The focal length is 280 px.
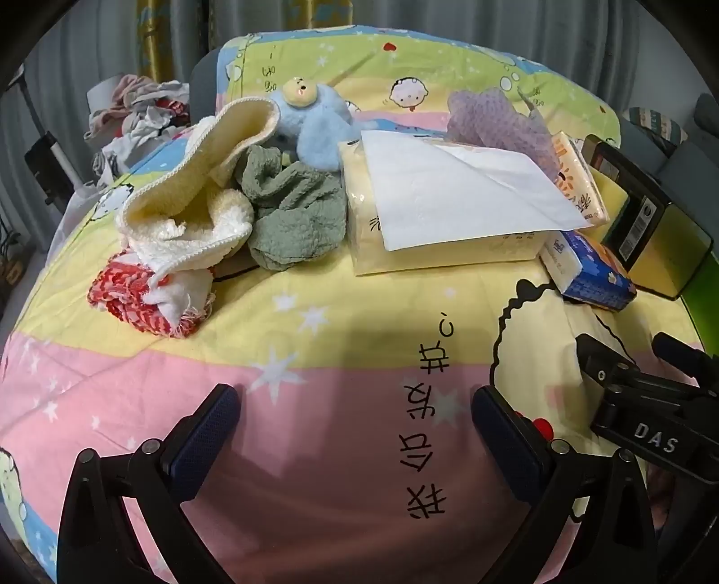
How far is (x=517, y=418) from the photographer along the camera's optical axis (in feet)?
0.266

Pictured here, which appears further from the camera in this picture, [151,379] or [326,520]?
[151,379]

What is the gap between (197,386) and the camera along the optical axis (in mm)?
113

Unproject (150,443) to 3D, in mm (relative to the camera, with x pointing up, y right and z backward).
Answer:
(-44, -67, -63)

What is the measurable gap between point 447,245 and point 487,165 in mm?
58

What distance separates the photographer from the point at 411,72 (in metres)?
0.380

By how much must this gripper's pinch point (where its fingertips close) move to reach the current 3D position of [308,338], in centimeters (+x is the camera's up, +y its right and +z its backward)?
(2.0, -2.3, -0.3)

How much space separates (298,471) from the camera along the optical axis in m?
0.091

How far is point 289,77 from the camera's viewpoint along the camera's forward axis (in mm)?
384

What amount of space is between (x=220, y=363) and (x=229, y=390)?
0.091 ft

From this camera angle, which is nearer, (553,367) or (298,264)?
(553,367)

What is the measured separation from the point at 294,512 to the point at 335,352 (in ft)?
0.242

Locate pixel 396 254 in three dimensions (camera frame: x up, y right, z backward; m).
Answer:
(0.028, 0.021, -0.145)

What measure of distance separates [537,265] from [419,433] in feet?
0.472

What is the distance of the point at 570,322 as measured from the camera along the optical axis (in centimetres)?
13.7

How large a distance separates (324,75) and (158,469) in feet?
1.925

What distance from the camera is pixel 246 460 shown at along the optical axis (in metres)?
0.093

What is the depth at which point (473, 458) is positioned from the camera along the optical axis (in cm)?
9.3

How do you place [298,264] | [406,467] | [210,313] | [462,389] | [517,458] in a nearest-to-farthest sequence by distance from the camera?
[517,458] → [406,467] → [462,389] → [210,313] → [298,264]

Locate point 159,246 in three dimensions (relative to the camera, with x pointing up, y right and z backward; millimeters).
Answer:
(31, -102, -114)

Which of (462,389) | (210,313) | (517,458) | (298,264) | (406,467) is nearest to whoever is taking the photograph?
(517,458)

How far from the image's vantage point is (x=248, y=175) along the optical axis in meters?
0.138

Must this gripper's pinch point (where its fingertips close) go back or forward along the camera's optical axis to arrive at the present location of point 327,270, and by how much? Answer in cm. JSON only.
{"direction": "forward", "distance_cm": 3.0}

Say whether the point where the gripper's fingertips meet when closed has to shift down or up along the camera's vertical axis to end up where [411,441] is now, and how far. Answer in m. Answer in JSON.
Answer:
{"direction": "down", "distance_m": 0.019}

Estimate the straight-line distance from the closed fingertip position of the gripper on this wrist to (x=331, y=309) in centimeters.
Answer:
3.8

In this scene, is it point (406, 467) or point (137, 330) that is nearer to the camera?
point (406, 467)

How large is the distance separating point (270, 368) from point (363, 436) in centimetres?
5.3
